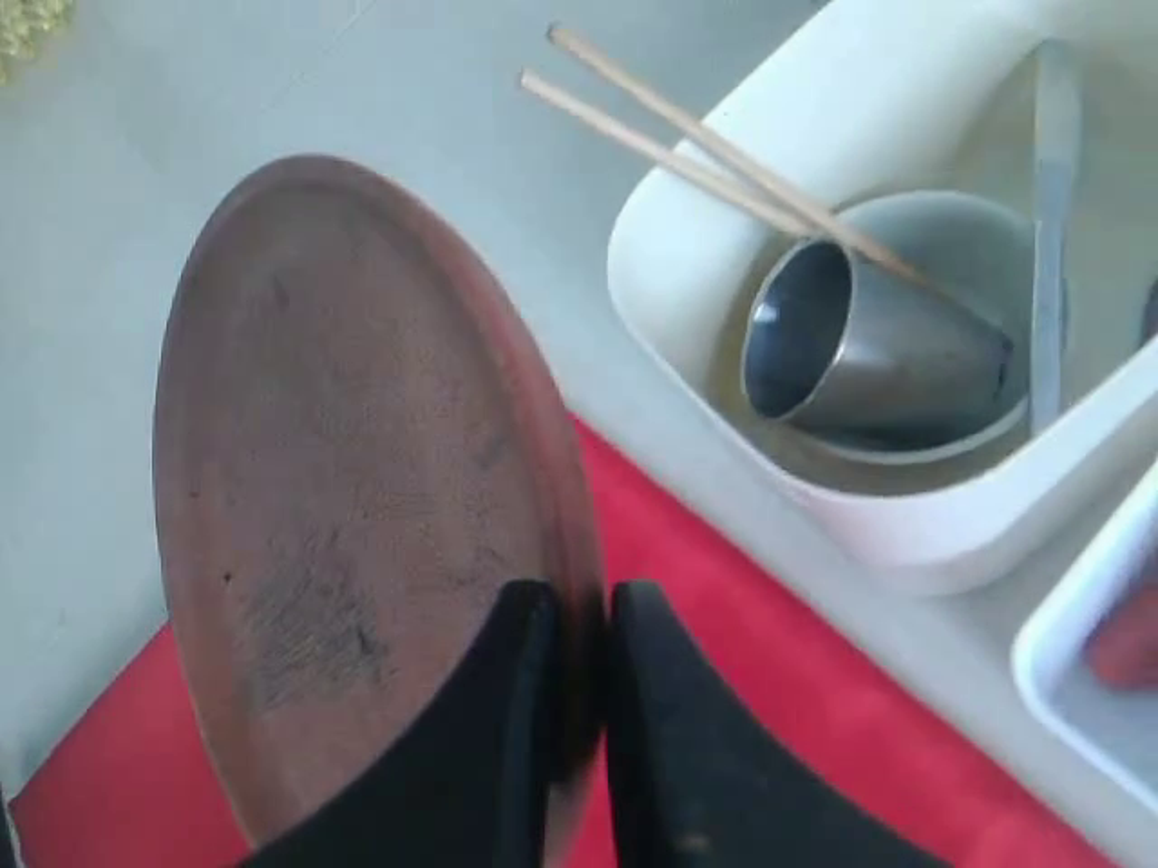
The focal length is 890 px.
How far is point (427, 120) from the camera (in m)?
0.667
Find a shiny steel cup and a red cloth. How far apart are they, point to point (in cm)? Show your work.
Shiny steel cup: at (854, 351), depth: about 33.4 cm
Red cloth: at (127, 796), depth: about 48.4 cm
Gap in the image plane: about 41.6 cm
Depth gap = 48.4 - 33.4 = 15.0 cm
Distance = sqrt(gap in the image plane^2 + depth gap^2) = sqrt(41.6^2 + 15.0^2) = 44.2 cm
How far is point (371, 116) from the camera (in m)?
0.700
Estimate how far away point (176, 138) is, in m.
0.811
